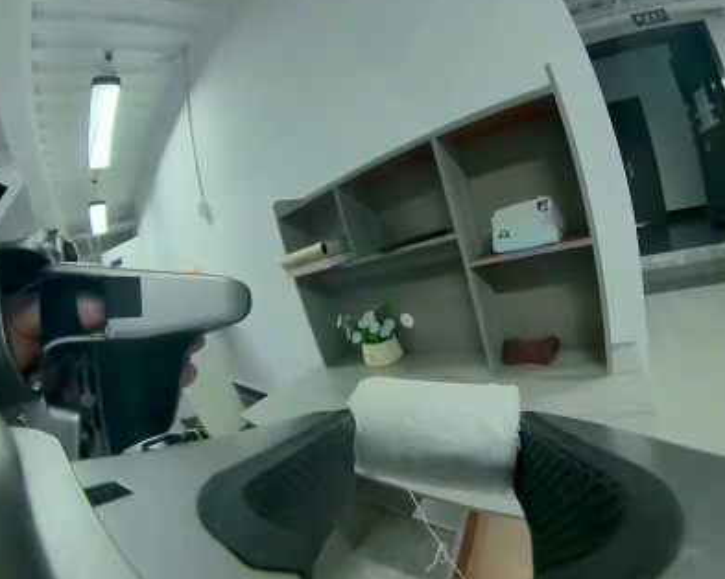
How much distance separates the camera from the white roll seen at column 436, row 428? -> Approx. 8.6 centimetres.
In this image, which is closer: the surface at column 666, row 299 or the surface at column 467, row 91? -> The surface at column 467, row 91.
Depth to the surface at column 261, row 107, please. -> Approx. 103.8 centimetres.
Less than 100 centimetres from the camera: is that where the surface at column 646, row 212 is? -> Nope.
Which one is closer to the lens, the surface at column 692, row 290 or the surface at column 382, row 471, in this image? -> The surface at column 382, row 471.
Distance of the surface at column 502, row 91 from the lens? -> Approx. 46.7 centimetres.
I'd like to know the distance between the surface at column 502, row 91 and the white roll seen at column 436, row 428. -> Approx. 67.0 centimetres.
